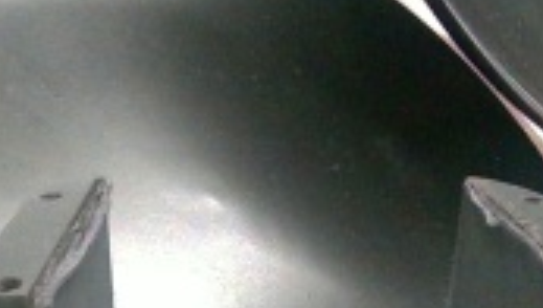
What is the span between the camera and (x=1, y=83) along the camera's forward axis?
0.160 metres

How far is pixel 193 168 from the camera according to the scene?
17.3cm

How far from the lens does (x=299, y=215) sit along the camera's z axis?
0.590ft

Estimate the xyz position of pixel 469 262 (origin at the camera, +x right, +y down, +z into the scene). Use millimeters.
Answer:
(30, 17, 104)

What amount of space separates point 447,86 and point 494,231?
0.130 m

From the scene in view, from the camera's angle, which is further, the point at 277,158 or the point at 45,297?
the point at 277,158

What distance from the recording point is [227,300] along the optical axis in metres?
0.151

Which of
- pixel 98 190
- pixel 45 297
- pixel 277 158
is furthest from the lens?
pixel 277 158

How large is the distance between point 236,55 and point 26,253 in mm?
139

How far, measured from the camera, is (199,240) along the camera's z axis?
0.158m

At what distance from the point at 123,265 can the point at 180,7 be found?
0.308 feet

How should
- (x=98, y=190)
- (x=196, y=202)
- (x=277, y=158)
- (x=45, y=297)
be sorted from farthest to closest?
(x=277, y=158) > (x=196, y=202) > (x=98, y=190) > (x=45, y=297)

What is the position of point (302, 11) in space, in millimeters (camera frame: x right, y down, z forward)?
(10, -45, 226)

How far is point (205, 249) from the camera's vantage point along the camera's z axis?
15.7 centimetres

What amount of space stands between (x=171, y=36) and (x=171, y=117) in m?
0.031

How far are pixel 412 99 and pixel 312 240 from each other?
0.224 feet

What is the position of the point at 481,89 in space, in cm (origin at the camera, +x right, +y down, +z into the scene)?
(6.5, -1.9, 22.0)

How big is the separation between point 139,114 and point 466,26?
0.096 m

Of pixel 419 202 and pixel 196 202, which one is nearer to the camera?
pixel 196 202

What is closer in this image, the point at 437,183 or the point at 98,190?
the point at 98,190

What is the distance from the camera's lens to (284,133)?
199 millimetres

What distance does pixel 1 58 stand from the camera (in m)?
0.165

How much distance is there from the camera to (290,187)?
186mm
